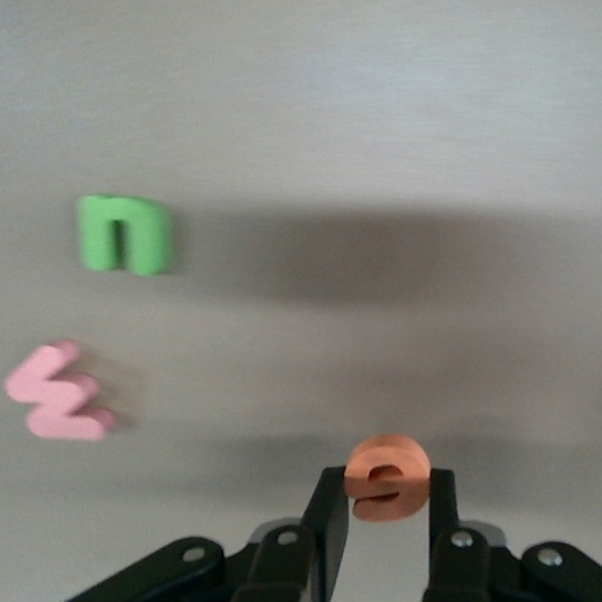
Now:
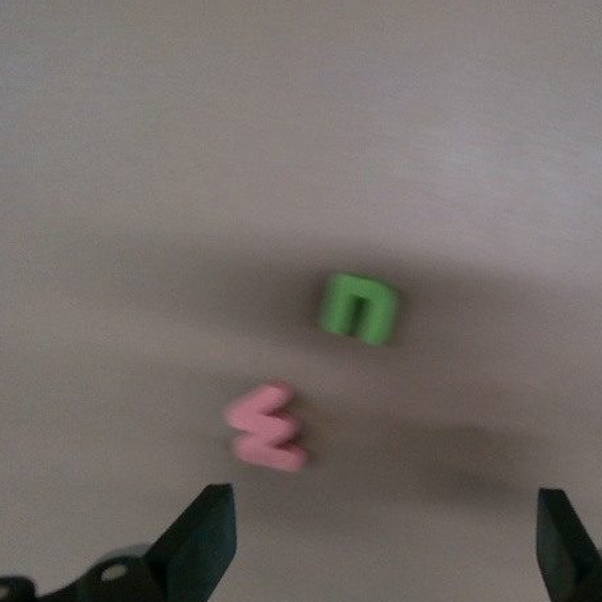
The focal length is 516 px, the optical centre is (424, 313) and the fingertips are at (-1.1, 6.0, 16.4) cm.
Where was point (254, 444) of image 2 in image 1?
[50, 416]
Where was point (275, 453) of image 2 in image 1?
[77, 422]
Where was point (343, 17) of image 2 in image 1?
out of view
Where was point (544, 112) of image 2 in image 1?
out of view
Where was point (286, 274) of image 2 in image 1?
[28, 206]
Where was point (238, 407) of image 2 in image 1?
[20, 376]
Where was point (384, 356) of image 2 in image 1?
[171, 288]
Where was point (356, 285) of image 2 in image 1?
[106, 205]
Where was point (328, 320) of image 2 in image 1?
[88, 255]
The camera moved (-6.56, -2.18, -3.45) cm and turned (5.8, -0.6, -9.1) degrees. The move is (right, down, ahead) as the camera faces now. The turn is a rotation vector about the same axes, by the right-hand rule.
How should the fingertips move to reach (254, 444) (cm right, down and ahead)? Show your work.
Same point in image 1: (50, 416)
Lens distortion: small
Corrected for the turn = (50, 416) rotated by (-5.8, 0.6, 9.1) degrees = (35, 409)
Parallax in x = 35 - 254 = -219 px
Pixels from centre = 35 - 424 = -389 px
Depth = (focal length · move right - pixels from centre · move ahead) / parallax = (516 · (-6.56) - (-389) · (-3.45)) / (-219) = (-3384.96 - 1342.05) / (-219) = -4727.01 / (-219) = 21.6 cm
Right of the camera = (x - centre x) · depth / focal length = (254 - 424) · 21.6 / 516 = -7.1 cm
Down from the camera = (y - centre y) · depth / focal length = (444 - 313) · 21.6 / 516 = 5.5 cm
From the fingertips = (right, down, depth) - fingertips = (-7.1, 5.5, 21.6) - (-1.1, 6.0, 16.4) = (-6.0, -0.5, 5.2) cm
Between the fingers? no
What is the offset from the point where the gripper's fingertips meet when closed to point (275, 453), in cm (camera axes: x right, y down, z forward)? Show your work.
Same point in image 1: (77, 422)
Lens distortion: small
Corrected for the turn = (77, 422) rotated by (-5.8, 0.6, 9.1) degrees = (60, 419)
Parallax in x = 60 - 275 = -215 px
Pixels from centre = 60 - 424 = -364 px
Depth = (focal length · move right - pixels from centre · move ahead) / parallax = (516 · (-6.56) - (-364) · (-3.45)) / (-215) = (-3384.96 - 1255.8) / (-215) = -4640.76 / (-215) = 21.6 cm
Right of the camera = (x - centre x) · depth / focal length = (275 - 424) · 21.6 / 516 = -6.2 cm
Down from the camera = (y - centre y) · depth / focal length = (453 - 313) · 21.6 / 516 = 5.9 cm
From the fingertips = (right, down, depth) - fingertips = (-6.2, 5.9, 21.6) - (-1.1, 6.0, 16.4) = (-5.1, -0.1, 5.2) cm
Between the fingers? no
